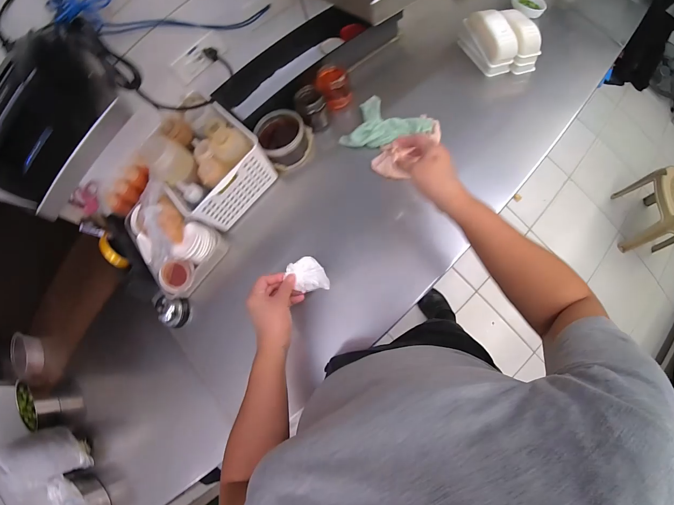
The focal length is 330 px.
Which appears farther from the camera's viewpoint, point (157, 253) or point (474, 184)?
point (474, 184)

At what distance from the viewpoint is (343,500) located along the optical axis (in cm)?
17.9

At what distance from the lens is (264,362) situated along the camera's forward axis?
42.6cm

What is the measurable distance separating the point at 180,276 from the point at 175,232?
0.289 ft

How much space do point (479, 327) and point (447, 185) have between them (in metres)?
1.11

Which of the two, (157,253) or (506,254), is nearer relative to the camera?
(506,254)

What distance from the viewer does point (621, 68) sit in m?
1.26

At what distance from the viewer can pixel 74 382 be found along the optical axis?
741 millimetres

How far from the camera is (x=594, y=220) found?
129.8cm

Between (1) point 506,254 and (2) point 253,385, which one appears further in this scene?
(2) point 253,385

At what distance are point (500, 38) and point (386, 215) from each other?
472mm

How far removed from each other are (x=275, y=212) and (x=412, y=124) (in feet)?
1.12

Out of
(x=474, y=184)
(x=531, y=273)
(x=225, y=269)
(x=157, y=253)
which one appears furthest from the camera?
(x=474, y=184)

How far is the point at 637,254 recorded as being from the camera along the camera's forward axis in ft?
3.93

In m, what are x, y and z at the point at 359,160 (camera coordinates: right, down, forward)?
(0.047, -0.199, 0.694)

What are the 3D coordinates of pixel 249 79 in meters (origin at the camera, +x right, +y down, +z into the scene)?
(-0.209, -0.403, 0.679)

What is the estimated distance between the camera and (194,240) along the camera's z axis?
58.9 cm

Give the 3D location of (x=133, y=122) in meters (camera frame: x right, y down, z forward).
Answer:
(-0.448, -0.285, 0.582)

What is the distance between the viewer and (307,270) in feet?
1.70

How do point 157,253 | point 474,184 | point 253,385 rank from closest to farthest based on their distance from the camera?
point 253,385, point 157,253, point 474,184

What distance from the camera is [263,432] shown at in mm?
366

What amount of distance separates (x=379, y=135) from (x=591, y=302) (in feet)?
1.58

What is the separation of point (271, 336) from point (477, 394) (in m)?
0.31
